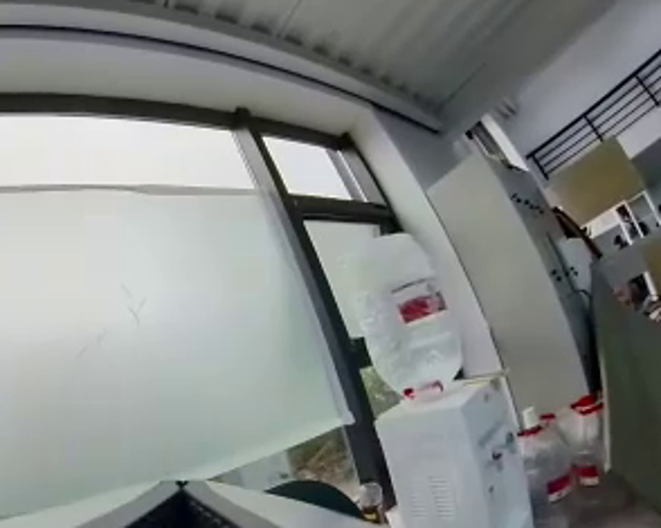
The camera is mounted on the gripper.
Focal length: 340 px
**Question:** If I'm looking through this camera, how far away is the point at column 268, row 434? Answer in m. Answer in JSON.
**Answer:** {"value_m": 1.158}

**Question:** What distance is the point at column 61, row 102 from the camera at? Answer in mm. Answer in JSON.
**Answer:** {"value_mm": 1218}

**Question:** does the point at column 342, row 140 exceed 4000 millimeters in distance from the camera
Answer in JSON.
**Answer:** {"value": false}

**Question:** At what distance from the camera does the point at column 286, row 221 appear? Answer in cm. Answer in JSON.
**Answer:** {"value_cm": 167.0}

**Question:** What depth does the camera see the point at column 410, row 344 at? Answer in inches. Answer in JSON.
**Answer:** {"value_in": 35.8}

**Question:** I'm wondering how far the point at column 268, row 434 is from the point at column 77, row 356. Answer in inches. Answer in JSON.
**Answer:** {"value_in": 29.4}

